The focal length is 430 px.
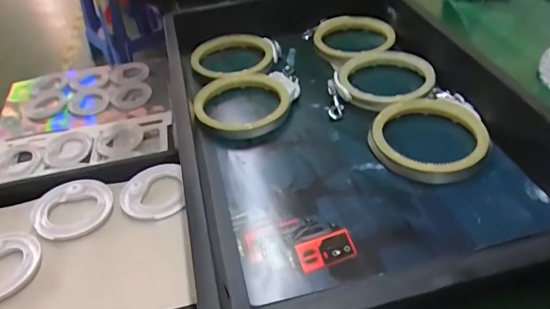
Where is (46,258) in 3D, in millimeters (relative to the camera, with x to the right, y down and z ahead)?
(-371, 169, 707)

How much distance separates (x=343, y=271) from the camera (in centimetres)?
38.9

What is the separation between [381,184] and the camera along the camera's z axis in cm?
46.3

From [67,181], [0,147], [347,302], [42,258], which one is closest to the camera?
[347,302]

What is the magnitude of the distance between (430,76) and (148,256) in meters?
0.492

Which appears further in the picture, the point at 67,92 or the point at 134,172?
the point at 67,92

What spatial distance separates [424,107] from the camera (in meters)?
0.531

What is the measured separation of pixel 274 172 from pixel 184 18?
324mm

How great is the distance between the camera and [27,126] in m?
1.341

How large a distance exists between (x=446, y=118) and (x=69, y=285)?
0.597 meters

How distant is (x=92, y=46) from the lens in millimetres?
2003

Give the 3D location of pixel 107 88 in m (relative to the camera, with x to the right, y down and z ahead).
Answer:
(-0.559, -0.220, 1.445)

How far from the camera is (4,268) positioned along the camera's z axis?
69.2 cm

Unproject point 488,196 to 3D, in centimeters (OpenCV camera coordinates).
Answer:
(21.5, 4.2, 43.7)

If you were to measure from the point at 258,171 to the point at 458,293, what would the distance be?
0.253 meters

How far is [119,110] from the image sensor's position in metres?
1.394

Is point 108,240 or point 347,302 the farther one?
point 108,240

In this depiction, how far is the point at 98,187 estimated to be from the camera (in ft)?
2.625

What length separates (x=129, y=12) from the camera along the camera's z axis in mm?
1913

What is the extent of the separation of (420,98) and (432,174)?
0.379 feet

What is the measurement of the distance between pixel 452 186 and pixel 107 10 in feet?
5.059

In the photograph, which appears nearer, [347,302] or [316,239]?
[347,302]

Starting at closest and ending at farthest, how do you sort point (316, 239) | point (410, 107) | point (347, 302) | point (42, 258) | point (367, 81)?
point (347, 302) → point (316, 239) → point (410, 107) → point (367, 81) → point (42, 258)
